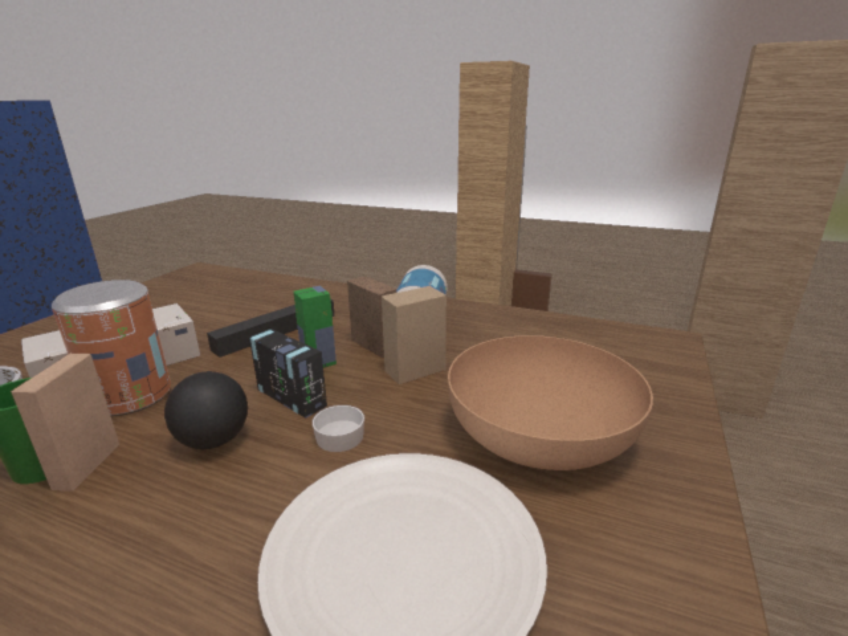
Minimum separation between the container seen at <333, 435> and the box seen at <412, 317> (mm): 74 millimetres
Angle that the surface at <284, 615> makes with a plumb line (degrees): 66 degrees
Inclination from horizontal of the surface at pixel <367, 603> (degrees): 0 degrees
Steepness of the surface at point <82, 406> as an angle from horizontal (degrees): 90 degrees
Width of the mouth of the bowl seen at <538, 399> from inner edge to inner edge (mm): 160 millimetres
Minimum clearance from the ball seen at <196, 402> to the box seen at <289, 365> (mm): 38 millimetres
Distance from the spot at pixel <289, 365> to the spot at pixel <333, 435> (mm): 80 millimetres
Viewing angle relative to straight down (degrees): 66 degrees
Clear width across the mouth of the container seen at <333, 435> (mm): 41 millimetres
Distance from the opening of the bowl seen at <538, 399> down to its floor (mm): 47 millimetres
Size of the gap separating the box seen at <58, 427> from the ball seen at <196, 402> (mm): 47 millimetres
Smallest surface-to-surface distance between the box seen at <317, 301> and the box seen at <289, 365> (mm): 31 millimetres
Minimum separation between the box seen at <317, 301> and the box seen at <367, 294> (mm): 41 millimetres
